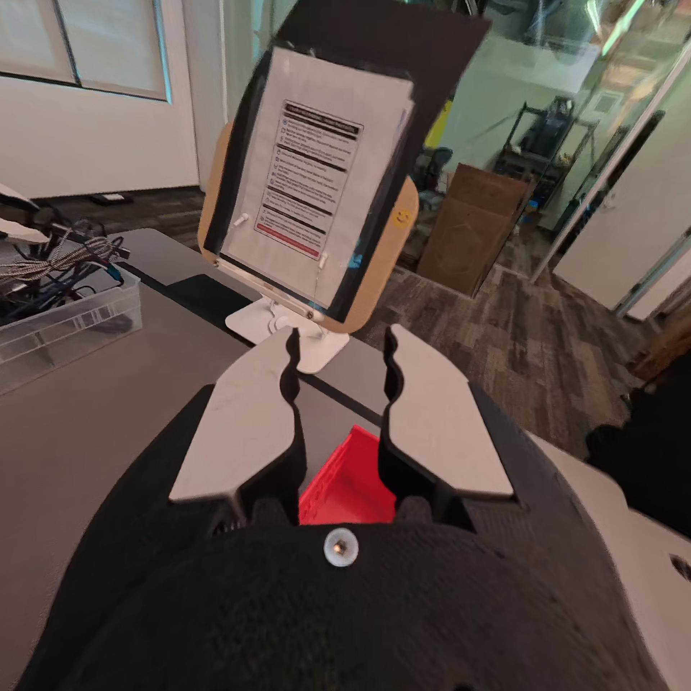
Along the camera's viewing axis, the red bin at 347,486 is 1.3 feet out.
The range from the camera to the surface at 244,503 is 0.2 feet.
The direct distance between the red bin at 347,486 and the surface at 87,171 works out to 10.9 feet.
